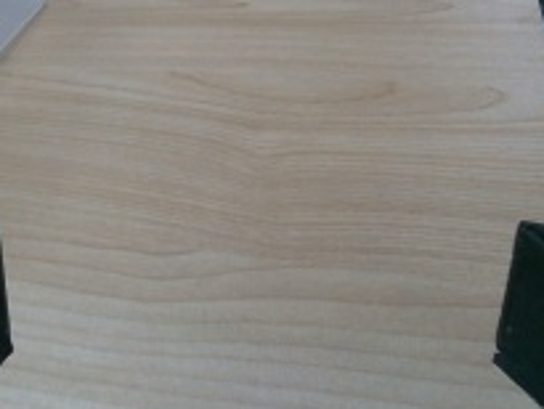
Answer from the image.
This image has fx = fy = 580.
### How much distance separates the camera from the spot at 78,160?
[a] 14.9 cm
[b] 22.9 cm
b

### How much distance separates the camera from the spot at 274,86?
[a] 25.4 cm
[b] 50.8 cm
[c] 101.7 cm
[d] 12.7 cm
a

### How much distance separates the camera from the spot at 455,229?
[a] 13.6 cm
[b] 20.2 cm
b

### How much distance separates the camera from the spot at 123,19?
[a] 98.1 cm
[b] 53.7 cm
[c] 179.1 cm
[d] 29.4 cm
d

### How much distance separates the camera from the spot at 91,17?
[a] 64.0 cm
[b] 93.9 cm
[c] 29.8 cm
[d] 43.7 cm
c

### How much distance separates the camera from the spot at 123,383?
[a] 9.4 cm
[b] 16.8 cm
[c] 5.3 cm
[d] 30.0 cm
b

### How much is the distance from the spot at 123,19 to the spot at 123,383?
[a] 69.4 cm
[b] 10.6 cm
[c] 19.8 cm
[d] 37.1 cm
c

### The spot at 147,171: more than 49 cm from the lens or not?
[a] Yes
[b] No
b

